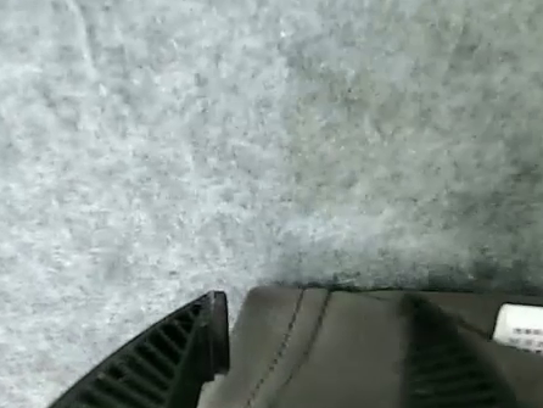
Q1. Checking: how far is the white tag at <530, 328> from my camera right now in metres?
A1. 0.14

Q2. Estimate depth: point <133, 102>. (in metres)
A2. 0.13

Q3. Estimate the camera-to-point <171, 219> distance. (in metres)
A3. 0.15

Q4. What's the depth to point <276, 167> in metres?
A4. 0.14

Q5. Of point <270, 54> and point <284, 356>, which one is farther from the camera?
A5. point <284, 356>

